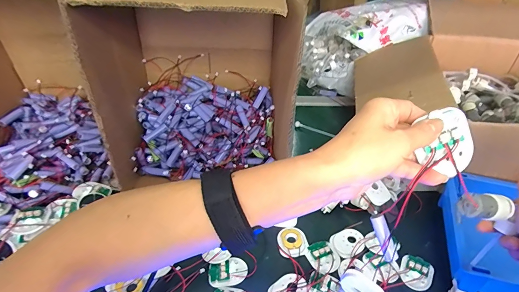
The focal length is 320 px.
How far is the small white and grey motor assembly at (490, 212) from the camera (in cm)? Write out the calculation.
Endpoints: (456, 205), (516, 226)
Physical size: about 6.3 cm
Size in the image = sqrt((516 - 456)^2 + (226 - 205)^2) = 64 px
Depth = focal length * physical size / size in the image = 320 * 6.3 / 64 = 31.5 cm
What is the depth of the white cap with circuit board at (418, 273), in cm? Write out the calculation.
Endpoints: (416, 256), (416, 291)
Physical size: about 5.5 cm
Size in the image = 291 - 256 = 35 px
Depth = focal length * physical size / size in the image = 320 * 5.5 / 35 = 50.3 cm
